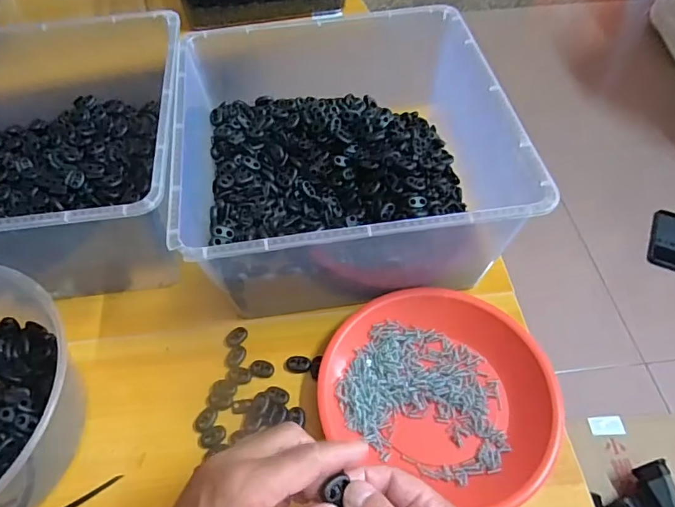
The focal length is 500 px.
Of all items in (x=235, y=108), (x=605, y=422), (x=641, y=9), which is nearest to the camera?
(x=235, y=108)

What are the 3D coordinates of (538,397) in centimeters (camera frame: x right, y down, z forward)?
(16.7, 11.9, 41.7)

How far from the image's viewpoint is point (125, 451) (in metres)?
0.414

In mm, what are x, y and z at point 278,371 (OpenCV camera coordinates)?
(-54, 108, 453)

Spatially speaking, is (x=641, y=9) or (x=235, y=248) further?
(x=641, y=9)

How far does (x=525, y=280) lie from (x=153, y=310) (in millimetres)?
913

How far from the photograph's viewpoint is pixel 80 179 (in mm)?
538

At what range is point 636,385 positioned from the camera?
0.965m

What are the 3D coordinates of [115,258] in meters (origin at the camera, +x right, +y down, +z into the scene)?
(-0.231, 0.005, 0.511)

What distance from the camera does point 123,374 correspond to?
45.3 centimetres

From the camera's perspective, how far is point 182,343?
1.557 feet

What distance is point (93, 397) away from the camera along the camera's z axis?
439 mm

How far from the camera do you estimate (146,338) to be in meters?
0.480

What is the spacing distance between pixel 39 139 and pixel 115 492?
42.8cm

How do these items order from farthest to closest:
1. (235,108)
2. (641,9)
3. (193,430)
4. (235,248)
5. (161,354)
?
1. (641,9)
2. (235,108)
3. (161,354)
4. (193,430)
5. (235,248)

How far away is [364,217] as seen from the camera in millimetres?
518

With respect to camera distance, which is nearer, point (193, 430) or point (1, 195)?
point (193, 430)

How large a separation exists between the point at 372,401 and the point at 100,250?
0.315m

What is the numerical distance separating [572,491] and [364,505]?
0.622ft

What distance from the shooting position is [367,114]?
57.5 cm

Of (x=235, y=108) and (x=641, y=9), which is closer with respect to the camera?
(x=235, y=108)

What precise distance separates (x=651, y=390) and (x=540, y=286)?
11.68 inches

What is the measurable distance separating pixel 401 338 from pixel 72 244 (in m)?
0.343
